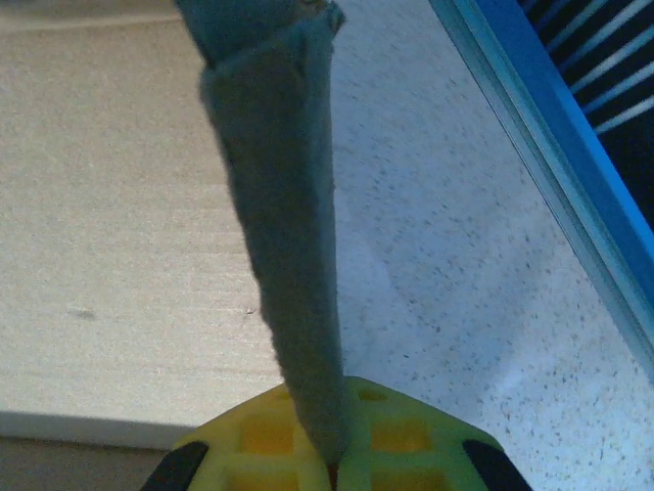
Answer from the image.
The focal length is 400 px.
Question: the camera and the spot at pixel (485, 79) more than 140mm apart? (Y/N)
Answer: Y

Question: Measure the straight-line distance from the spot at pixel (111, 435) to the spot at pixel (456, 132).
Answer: 271mm

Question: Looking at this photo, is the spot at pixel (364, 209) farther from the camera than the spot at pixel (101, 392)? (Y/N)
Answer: Y

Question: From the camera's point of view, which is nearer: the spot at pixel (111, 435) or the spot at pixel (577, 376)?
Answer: the spot at pixel (111, 435)

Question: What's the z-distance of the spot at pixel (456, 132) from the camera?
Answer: 287mm

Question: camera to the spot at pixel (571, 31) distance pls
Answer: 281mm

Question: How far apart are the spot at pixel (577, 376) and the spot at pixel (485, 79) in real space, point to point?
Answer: 224mm

